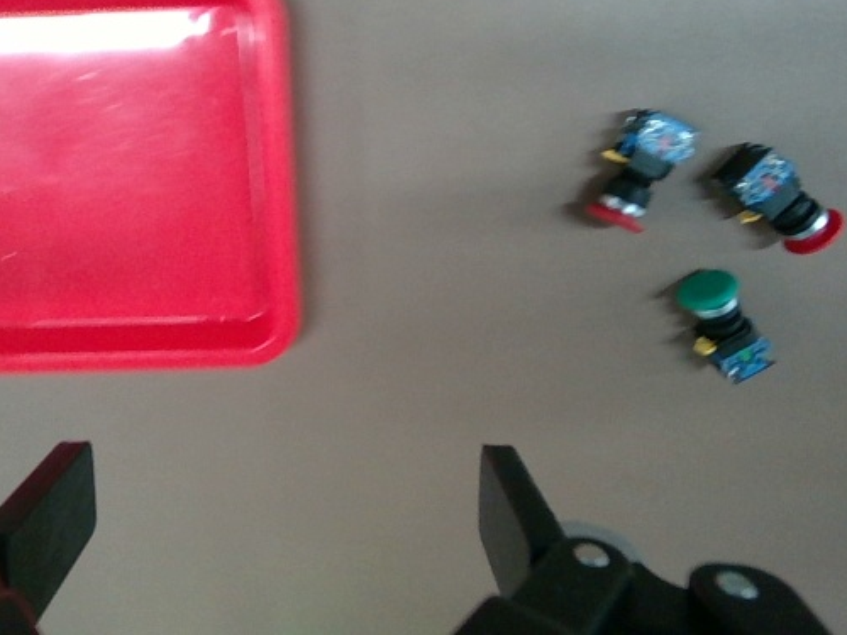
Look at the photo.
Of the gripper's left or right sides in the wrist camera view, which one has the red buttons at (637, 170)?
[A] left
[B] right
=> B
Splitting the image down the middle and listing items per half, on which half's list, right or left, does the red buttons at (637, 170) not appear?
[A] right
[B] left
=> B
